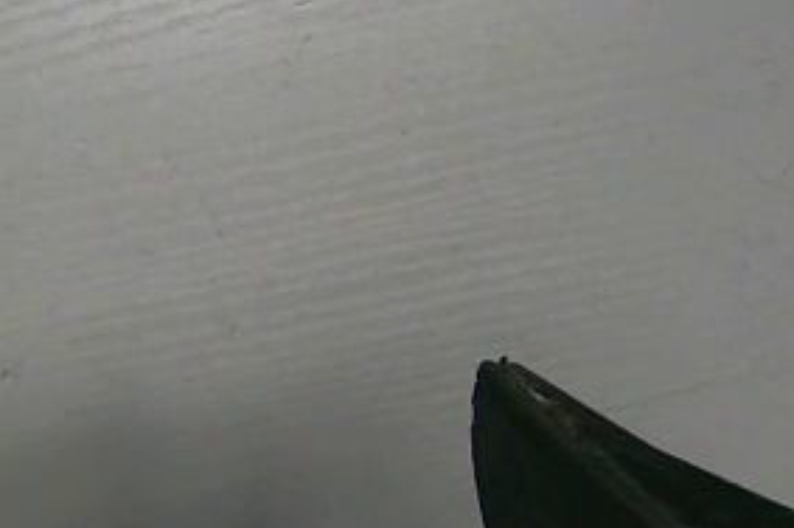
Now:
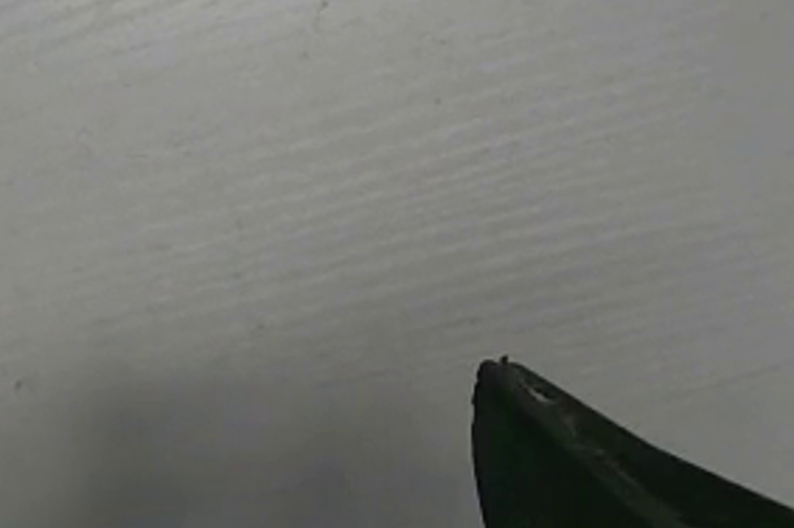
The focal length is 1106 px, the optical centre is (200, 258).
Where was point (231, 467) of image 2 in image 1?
[199, 460]
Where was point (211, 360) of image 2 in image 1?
[186, 359]
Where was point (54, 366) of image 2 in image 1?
[39, 358]
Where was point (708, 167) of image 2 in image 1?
[641, 204]
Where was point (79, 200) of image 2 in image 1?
[73, 204]
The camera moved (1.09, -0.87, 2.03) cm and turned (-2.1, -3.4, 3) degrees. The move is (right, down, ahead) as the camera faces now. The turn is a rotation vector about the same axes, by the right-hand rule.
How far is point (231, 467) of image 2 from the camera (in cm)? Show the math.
Match in image 1: (199, 460)
Lens distortion: small
Without the rotation = (199, 460) rotated by (2.1, 3.4, -3) degrees = (274, 417)
Disparity in y = 417 - 467 = -50 px
Pixels from centre = 417 - 258 = 159 px
Depth = (focal length × move down - pixels from centre × move ahead) / disparity = (1106 × (-0.87) - 159 × 2.03) / (-50) = (-962.22 - 322.77) / (-50) = -1284.99 / (-50) = 25.7 cm
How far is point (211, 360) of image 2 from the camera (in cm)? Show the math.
Match in image 1: (186, 359)
Lens distortion: small
Without the rotation = (186, 359) rotated by (2.1, 3.4, -3) degrees = (256, 317)
Disparity in x = 256 - 211 = 45 px
Pixels from centre = 256 - 200 = 56 px
Depth = (focal length × move right - pixels from centre × move ahead) / disparity = (1106 × 1.09 - 56 × 2.03) / 45 = (1205.54 - 113.68) / 45 = 1091.86 / 45 = 24.3 cm
